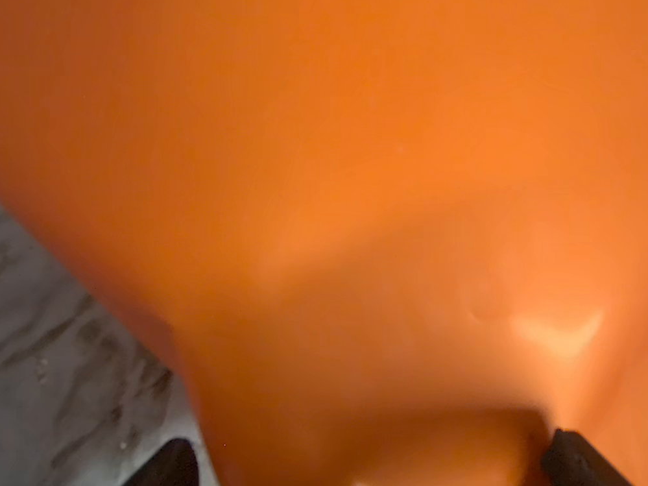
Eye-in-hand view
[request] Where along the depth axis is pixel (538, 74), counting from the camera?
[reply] 3.2 inches or so.
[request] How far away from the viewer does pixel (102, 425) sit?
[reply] 5.0 inches.
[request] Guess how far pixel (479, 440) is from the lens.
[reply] Estimated at 3.4 inches.
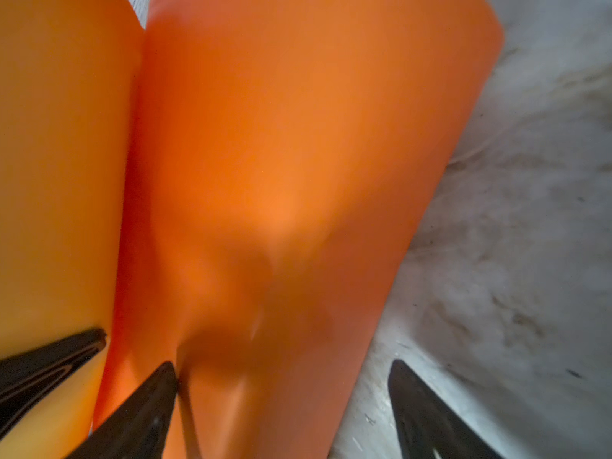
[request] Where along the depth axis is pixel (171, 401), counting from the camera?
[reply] 3.4 inches or so.
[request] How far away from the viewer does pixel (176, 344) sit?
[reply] 3.6 inches.
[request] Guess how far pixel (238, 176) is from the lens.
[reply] Estimated at 2.9 inches.
